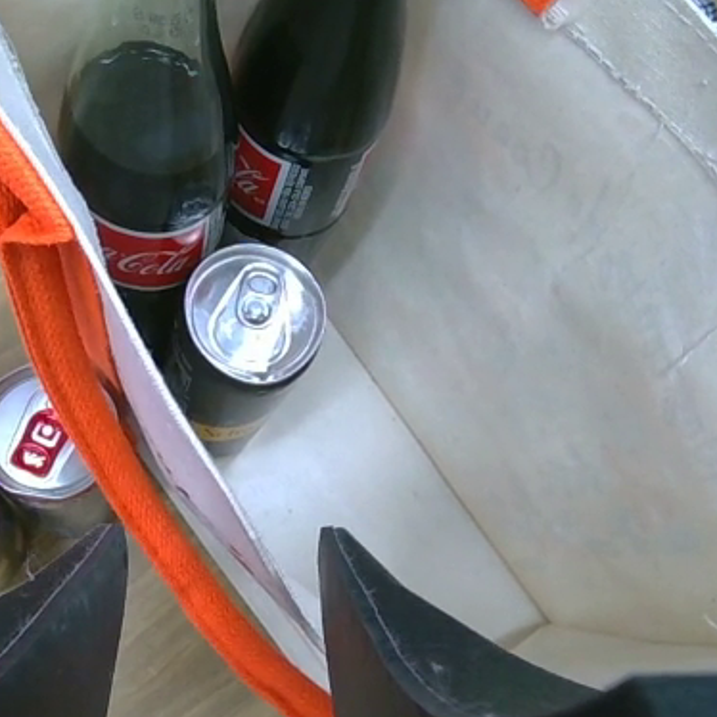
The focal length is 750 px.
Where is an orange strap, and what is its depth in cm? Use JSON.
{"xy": [52, 290], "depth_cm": 17.4}
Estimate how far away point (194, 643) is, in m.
0.39
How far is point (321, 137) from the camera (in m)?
0.26
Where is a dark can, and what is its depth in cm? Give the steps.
Position in the image: (250, 334)
Edges: (184, 300), (290, 385)
Size in pixels = √((290 − 184)² + (385 − 300)²) = 136 px
True size ≈ 5.0 cm
Distance from the camera = focal length × true size / size in pixels = 750 × 5.0 / 136 = 27.6 cm
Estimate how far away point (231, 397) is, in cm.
28.8
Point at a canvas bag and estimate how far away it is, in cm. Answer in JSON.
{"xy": [578, 401], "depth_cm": 31.4}
